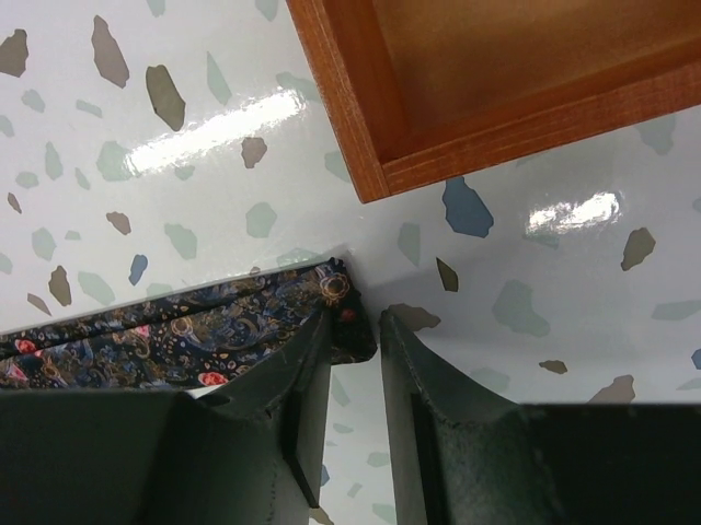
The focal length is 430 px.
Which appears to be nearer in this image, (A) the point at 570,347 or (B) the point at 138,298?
(A) the point at 570,347

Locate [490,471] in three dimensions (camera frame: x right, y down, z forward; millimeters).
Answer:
(13, 21, 44)

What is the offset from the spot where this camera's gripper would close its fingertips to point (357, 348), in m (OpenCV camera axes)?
(0.001, 0.010, 0.003)

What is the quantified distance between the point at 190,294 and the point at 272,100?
8.2 centimetres

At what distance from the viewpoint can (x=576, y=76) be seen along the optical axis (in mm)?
105

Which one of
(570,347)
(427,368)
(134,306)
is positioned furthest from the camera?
(134,306)

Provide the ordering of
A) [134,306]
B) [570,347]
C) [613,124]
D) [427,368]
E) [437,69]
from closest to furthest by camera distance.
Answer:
[613,124] < [427,368] < [437,69] < [570,347] < [134,306]

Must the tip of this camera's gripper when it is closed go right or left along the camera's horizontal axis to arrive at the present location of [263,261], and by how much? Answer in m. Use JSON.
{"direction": "left", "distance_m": 0.033}

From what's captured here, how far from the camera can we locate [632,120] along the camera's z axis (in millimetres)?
68

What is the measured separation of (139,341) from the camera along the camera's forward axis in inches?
6.94

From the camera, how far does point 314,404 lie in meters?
0.108

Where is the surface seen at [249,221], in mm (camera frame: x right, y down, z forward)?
(-39, -17, 151)

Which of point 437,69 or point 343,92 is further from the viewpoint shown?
point 437,69

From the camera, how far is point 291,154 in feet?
0.450

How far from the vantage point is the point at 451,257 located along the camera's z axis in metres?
0.137

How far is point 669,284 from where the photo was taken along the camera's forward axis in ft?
0.404

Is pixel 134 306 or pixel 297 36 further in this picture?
pixel 134 306

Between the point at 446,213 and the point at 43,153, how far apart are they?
0.501ft

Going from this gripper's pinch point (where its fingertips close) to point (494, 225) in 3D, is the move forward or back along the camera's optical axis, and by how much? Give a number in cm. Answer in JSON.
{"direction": "back", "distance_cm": 2.0}

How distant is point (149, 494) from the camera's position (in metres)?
0.032

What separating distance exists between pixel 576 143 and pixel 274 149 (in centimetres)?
8.9

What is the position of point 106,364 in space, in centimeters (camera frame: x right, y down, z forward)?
(-11.0, 4.2, 18.6)

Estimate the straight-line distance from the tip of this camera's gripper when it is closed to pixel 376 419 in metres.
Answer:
0.048

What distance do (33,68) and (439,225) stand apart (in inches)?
5.94

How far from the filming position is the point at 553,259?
12.9 centimetres

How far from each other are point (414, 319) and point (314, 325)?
4.0 centimetres

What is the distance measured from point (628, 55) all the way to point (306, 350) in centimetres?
10.5
